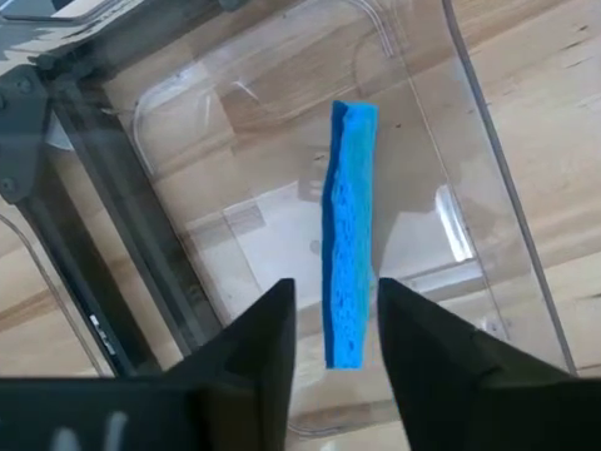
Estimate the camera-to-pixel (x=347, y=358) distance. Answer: Around 15.8 cm
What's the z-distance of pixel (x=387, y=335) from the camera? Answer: Around 9.6 cm
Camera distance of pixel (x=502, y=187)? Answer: Around 19.4 cm
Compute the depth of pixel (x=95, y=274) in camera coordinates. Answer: Around 24.3 cm
